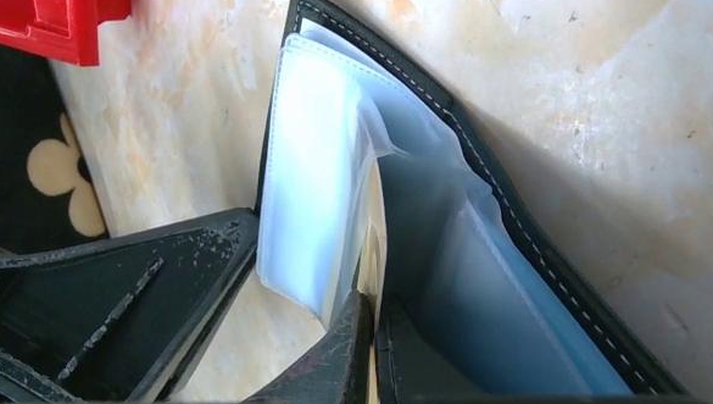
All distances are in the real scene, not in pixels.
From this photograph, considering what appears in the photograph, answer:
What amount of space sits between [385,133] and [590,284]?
0.059m

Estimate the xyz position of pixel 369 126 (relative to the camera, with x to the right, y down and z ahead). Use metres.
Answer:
(0.004, -0.019, 0.135)

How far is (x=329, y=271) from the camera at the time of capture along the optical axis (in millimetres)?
168

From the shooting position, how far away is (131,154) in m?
0.358

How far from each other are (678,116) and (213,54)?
180 mm

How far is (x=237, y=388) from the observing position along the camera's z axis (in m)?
0.302

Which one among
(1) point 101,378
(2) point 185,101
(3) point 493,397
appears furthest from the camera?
(2) point 185,101

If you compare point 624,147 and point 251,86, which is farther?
point 251,86

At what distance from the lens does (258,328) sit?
25.2 cm

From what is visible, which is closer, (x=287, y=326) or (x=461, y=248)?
(x=461, y=248)

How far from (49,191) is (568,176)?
0.459 metres

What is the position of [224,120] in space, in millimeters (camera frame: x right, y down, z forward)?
(-54, -34, 225)

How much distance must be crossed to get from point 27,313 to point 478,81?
0.529ft

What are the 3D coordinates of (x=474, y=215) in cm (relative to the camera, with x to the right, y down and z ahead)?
(2.6, 0.3, 11.5)

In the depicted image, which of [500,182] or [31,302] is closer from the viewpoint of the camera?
[500,182]

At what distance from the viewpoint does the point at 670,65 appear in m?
0.082

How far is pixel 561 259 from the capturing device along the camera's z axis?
104 mm

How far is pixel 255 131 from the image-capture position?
20.5 cm

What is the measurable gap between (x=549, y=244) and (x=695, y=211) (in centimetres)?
2.9

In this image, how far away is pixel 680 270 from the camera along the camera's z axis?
87 millimetres

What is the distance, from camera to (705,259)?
0.274 ft

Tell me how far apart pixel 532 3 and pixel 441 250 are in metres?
0.057

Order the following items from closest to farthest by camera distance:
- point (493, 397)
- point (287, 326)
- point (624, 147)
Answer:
point (493, 397)
point (624, 147)
point (287, 326)
